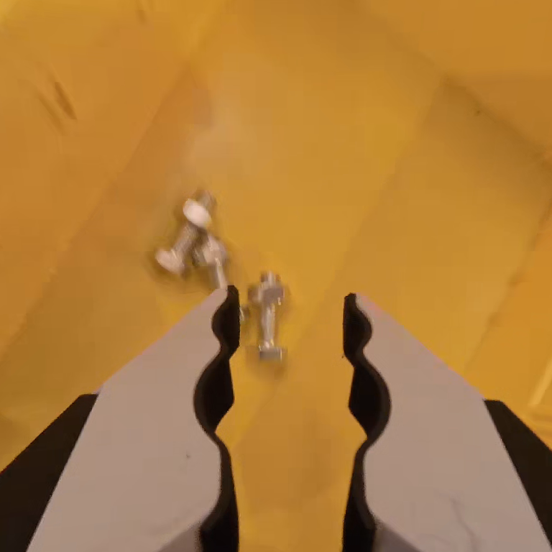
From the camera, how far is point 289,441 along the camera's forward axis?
0.721 feet

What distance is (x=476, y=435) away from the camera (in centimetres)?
8.1

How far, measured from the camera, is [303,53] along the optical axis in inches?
9.59

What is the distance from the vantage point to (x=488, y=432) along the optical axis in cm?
8.2

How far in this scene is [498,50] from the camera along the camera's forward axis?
23.1 cm

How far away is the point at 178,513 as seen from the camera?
68 mm

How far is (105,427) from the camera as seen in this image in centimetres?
8.4

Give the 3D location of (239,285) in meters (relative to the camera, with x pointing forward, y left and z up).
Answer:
(0.225, 0.016, -0.007)

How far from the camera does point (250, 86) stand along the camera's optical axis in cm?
23.7

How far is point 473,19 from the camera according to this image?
225mm
